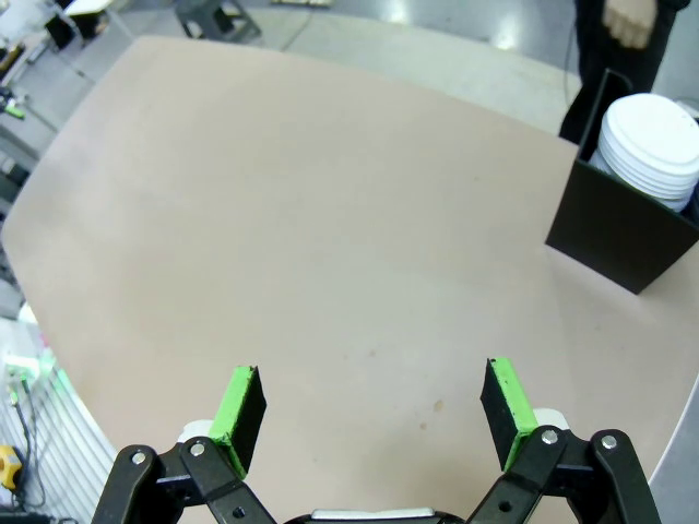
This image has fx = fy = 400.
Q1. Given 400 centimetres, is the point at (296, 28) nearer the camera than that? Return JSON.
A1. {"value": true}

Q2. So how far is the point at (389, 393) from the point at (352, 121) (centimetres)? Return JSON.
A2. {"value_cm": 32.6}

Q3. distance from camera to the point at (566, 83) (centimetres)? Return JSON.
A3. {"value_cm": 139.1}

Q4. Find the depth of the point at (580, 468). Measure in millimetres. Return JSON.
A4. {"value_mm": 84}

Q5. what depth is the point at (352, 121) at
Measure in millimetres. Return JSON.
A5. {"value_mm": 477}

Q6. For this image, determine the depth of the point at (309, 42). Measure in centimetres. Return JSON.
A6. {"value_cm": 190.8}

